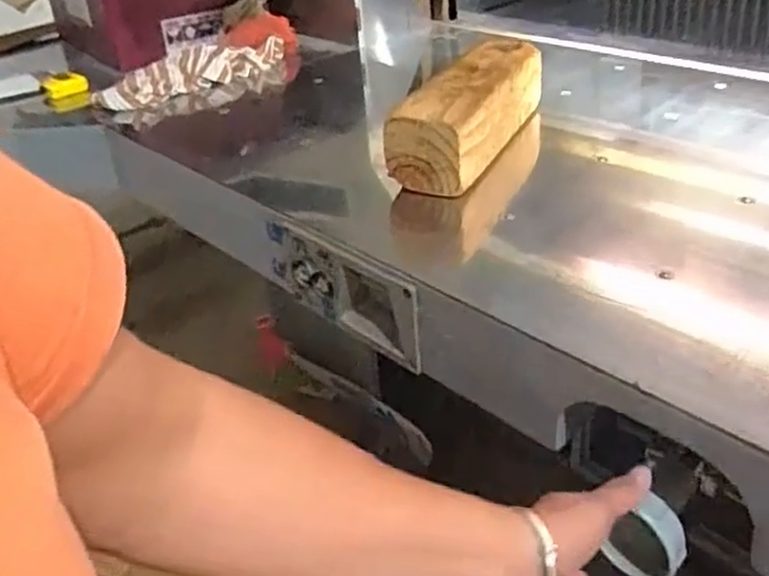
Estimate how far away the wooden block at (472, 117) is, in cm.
82.6
